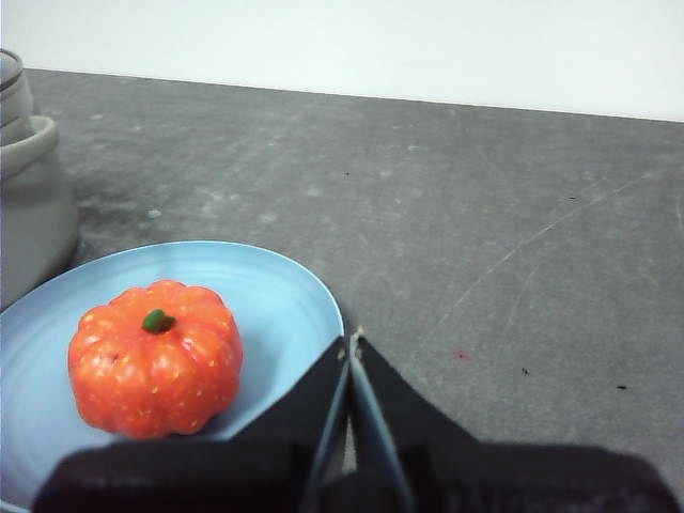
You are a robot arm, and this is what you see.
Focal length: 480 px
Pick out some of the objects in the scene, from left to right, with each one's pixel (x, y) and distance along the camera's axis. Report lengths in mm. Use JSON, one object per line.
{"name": "gray pot", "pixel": [39, 218], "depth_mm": 291}
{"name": "orange pumpkin", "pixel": [162, 358], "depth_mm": 214}
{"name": "blue plate", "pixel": [285, 317], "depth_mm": 314}

